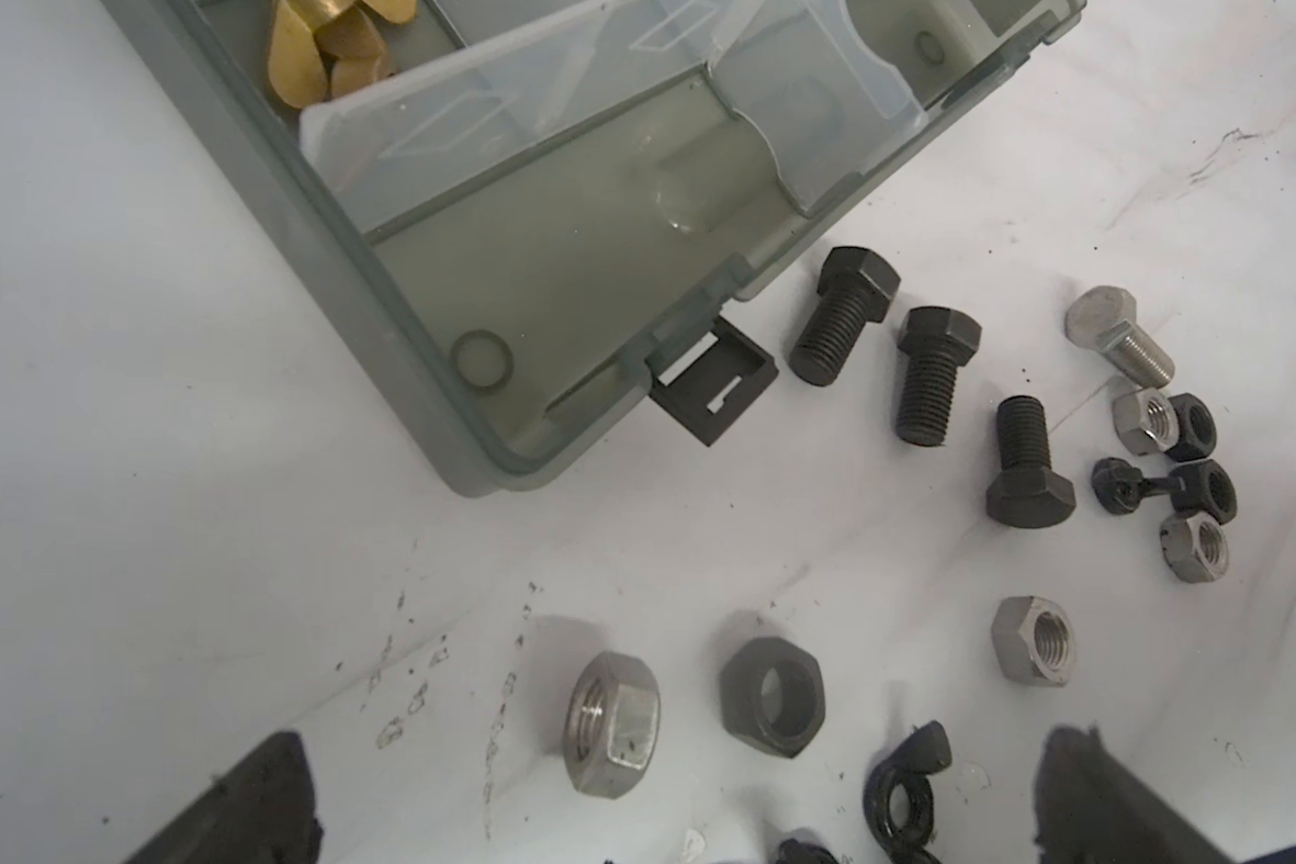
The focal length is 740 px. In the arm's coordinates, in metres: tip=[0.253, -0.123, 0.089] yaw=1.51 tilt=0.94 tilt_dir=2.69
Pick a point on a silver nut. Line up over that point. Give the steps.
Silver nut: pixel (612, 718)
Going straight down, the gripper lands at: (496, 733)
Error right in the picture ≈ 0.018 m
Error up in the picture ≈ 0.003 m
Picture right, in the arm's axes = (cos(yaw), sin(yaw)) = (cos(1.51), sin(1.51)) = (0.061, 0.998)
Picture up, in the arm's axes = (-sin(yaw), cos(yaw)) = (-0.998, 0.061)
Move = error right · picture right + error up · picture up = 0.018 · (0.061, 0.998) + 0.003 · (-0.998, 0.061) = (-0.002, 0.018) m
Target = tip + move = (0.253, -0.123) + (-0.002, 0.018) = (0.251, -0.105) m
Length of the move = √((-0.002)² + 0.018²) = 0.018 m
Lined up before moving (within 0.02 m)? 0.018 < 0.02, so yes
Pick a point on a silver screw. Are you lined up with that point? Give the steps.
Silver screw: pixel (1102, 329)
Going straight down, the gripper lands at: (496, 733)
Error right in the picture ≈ 0.230 m
Error up in the picture ≈ 0.128 m
Picture right, in the arm's axes = (cos(yaw), sin(yaw)) = (cos(1.51), sin(1.51)) = (0.061, 0.998)
Picture up, in the arm's axes = (-sin(yaw), cos(yaw)) = (-0.998, 0.061)
Move = error right · picture right + error up · picture up = 0.230 · (0.061, 0.998) + 0.128 · (-0.998, 0.061) = (-0.114, 0.237) m
Target = tip + move = (0.253, -0.123) + (-0.114, 0.237) = (0.139, 0.114) m
Length of the move = √((-0.114)² + 0.237²) = 0.263 m
Lined up (within 0.02 m)? 0.263 ≥ 0.02, so no
